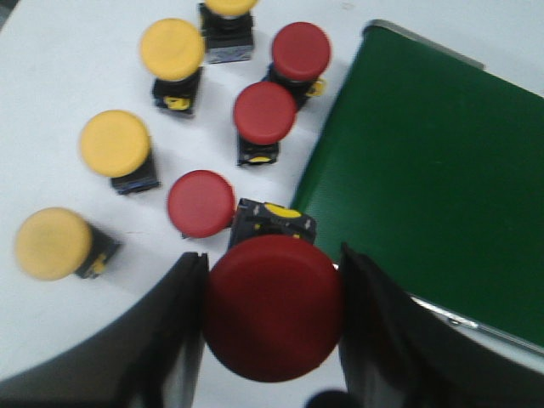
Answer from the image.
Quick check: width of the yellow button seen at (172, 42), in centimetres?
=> Looks like 3.7 centimetres.
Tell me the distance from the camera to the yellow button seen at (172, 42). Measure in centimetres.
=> 24.8 centimetres.
